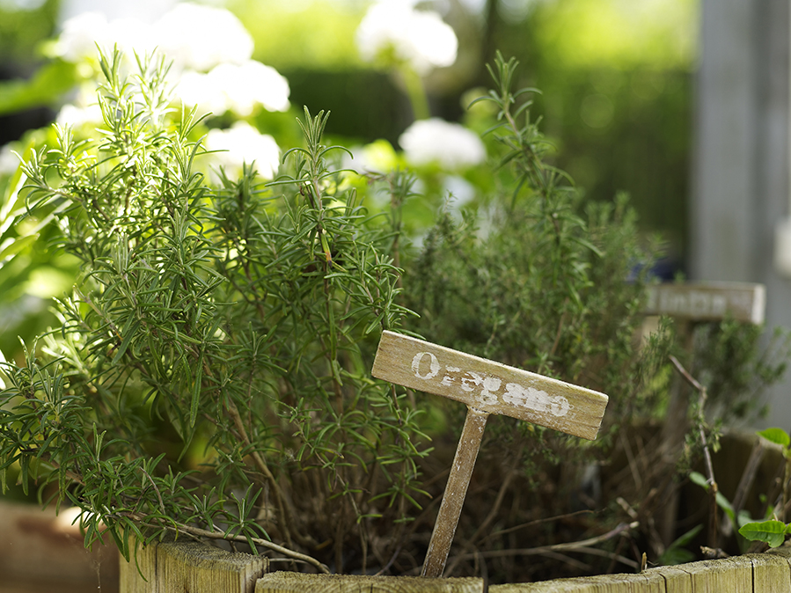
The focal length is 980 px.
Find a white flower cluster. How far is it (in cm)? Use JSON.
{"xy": [442, 144], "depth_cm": 112.0}
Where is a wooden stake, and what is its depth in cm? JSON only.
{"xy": [481, 403], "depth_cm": 53.8}
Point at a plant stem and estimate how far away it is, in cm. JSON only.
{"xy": [705, 452], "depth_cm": 62.5}
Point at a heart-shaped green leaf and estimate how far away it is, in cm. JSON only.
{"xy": [768, 531], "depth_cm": 57.7}
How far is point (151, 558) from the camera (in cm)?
57.3
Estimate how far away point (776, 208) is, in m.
1.200
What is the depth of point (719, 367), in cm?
76.1
